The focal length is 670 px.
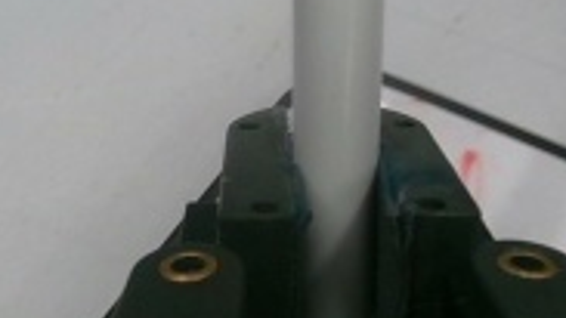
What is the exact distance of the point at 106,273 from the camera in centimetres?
13.9

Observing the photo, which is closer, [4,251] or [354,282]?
[354,282]

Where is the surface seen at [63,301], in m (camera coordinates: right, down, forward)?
(-0.045, 0.029, 0.135)

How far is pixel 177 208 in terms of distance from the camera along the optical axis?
0.483ft

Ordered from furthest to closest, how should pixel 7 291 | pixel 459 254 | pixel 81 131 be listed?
pixel 81 131 → pixel 7 291 → pixel 459 254

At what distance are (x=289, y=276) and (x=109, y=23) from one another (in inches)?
4.98

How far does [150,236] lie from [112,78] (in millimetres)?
49

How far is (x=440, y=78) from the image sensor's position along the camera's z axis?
0.546ft

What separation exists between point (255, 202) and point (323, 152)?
0.038ft

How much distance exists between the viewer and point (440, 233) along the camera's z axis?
7.7 cm

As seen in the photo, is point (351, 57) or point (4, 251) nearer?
point (351, 57)

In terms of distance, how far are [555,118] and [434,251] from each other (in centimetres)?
9.4

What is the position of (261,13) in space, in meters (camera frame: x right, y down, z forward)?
(-0.006, -0.038, 0.183)

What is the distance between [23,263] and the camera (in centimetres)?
14.1

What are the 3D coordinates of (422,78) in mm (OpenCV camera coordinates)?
(34, -19, 167)

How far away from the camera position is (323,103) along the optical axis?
0.277ft

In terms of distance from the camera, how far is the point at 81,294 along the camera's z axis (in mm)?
136

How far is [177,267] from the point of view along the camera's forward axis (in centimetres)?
7.5

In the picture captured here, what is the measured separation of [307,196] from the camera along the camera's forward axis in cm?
8.9

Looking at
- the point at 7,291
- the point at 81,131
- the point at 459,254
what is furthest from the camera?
the point at 81,131

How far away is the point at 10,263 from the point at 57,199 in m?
0.018

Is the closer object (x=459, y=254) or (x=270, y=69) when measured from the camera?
(x=459, y=254)
